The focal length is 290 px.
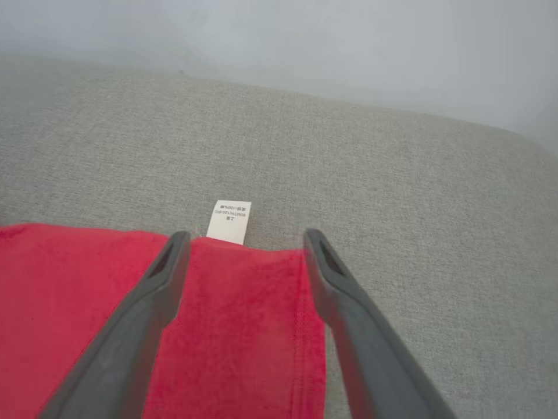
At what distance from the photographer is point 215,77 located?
0.448 metres

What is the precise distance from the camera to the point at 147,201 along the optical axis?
20.1cm

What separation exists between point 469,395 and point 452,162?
0.204 meters

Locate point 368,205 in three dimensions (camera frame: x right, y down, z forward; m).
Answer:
(0.071, -0.004, 0.233)

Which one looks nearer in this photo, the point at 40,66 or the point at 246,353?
the point at 246,353

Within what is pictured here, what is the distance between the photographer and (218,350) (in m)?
0.153

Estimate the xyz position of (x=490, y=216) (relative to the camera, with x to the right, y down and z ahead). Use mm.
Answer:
(182, 6, 252)

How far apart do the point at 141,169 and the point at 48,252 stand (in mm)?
87

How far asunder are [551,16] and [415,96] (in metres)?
0.166

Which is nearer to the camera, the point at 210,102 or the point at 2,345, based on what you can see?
the point at 2,345

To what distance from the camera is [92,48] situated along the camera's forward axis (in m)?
0.419

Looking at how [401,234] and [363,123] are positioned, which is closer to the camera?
[401,234]

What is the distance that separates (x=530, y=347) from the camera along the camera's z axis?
19.2 cm

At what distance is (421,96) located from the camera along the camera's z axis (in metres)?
0.450

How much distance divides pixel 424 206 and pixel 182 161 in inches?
8.01

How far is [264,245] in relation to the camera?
196mm

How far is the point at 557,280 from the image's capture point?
0.228m

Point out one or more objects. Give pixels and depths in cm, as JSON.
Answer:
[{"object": "red hem", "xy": [246, 301], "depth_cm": 16.8}, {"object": "white care tag", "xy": [229, 222], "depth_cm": 20.1}]
